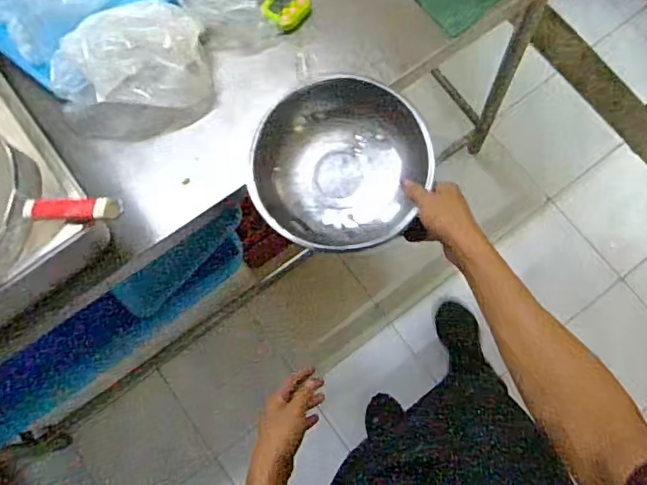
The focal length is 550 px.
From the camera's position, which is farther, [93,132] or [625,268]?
[625,268]

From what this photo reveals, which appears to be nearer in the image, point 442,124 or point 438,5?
point 438,5

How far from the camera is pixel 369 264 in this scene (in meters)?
1.566

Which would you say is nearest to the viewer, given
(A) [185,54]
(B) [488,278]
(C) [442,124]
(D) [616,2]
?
(B) [488,278]

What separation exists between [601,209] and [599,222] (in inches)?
1.56

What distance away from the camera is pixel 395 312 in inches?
61.67

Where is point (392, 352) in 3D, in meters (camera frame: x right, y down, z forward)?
(0.199, 0.317, 1.566)

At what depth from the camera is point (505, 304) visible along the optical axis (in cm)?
54.8

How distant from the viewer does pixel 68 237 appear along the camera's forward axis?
2.166ft

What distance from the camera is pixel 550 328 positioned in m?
0.518

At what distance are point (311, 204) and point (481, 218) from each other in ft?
3.933

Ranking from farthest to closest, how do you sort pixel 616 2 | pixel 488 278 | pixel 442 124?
pixel 616 2 > pixel 442 124 > pixel 488 278

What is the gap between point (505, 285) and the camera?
1.821 feet

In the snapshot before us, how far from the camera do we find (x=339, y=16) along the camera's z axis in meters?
0.875

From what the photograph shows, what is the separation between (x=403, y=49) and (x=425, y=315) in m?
0.876

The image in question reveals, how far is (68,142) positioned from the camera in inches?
33.89

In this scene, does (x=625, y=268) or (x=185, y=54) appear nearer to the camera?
(x=185, y=54)

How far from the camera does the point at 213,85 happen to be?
858mm

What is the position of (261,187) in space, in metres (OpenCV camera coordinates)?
(-0.077, -0.068, 0.690)

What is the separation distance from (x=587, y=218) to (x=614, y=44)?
32.71 inches

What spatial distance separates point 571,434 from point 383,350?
1127 mm

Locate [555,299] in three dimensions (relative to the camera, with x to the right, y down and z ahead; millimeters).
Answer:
(751, 183, 1726)

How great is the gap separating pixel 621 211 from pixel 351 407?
1.016 metres
